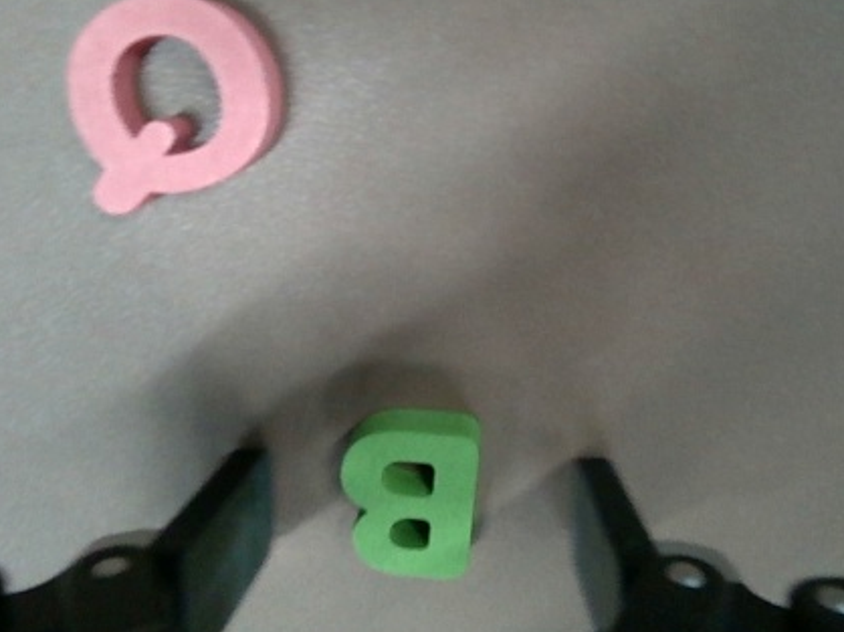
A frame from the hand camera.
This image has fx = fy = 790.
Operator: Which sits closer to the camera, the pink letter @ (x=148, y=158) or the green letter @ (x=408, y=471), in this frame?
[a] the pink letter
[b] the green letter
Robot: a
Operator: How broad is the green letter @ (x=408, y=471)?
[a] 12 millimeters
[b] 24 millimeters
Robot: b
